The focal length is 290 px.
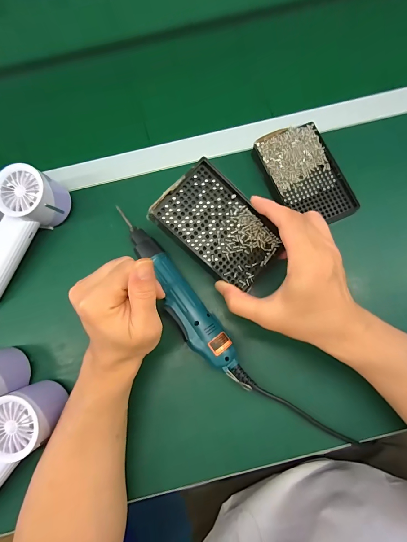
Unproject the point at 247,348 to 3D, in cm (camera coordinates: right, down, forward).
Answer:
(5.5, 9.7, 36.4)

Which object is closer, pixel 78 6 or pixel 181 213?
pixel 181 213

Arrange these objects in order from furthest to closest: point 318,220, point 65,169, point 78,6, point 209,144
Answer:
point 78,6, point 209,144, point 65,169, point 318,220

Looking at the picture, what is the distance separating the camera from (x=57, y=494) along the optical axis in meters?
0.266

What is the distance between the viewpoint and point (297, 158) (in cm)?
39.0

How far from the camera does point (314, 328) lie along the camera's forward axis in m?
0.274

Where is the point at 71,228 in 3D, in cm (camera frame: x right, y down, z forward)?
(-18.8, -6.1, 41.8)

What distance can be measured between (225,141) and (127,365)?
0.378m

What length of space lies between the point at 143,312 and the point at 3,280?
9.63 inches

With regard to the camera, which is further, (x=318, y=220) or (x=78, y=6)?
(x=78, y=6)

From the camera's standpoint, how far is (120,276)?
25.1 cm

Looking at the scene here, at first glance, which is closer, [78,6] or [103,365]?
[103,365]

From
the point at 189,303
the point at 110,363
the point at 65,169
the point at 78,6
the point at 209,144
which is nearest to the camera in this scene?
the point at 110,363

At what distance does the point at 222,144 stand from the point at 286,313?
32.3 centimetres

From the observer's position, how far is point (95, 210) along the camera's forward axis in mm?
426

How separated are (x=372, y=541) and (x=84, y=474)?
10.15 inches

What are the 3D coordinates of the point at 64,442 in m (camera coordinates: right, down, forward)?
(-0.131, 0.162, 0.275)

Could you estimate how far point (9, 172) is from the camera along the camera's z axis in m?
0.346

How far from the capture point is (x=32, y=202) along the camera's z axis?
0.344m

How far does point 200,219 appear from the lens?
0.319 m

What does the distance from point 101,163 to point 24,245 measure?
15.3cm

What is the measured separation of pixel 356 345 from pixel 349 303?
0.128 feet

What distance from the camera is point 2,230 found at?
360mm
